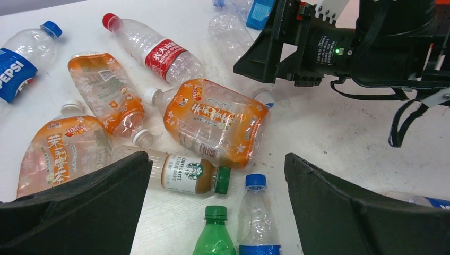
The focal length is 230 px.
### If a robot asked for the item further left, in the camera's view, chose wrongly, which did it take, the red cap at (110,17) or the green-capped bottle at (214,243)?
the green-capped bottle

### If the red cap at (110,17) and the green-capped bottle at (214,243) got mixed up and traded places, where would the green-capped bottle at (214,243) sit relative to the red cap at (110,17) afterward, right or left?
left

### Would it be incorrect to say the red cap at (110,17) sits farther from the lens than the green-capped bottle at (214,243)?
no

### Cropping in from just one edge, from which edge, bottom or top, would the red cap at (110,17) survive longer than the green-capped bottle at (214,243)?
bottom

